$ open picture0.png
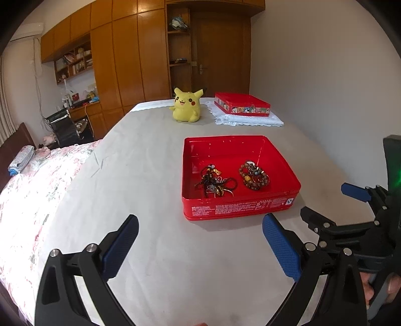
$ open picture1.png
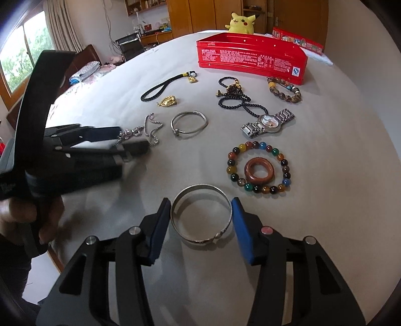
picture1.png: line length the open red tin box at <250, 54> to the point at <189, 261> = 34.6 centimetres
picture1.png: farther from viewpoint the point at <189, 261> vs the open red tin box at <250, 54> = The open red tin box at <250, 54>
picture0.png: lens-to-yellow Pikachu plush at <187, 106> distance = 60.5 centimetres
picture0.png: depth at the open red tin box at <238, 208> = 27.9 centimetres
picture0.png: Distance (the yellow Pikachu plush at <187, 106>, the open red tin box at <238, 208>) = 48.8 centimetres
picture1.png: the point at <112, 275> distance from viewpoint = 9.2 centimetres
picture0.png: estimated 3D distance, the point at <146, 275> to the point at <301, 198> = 38.2 centimetres
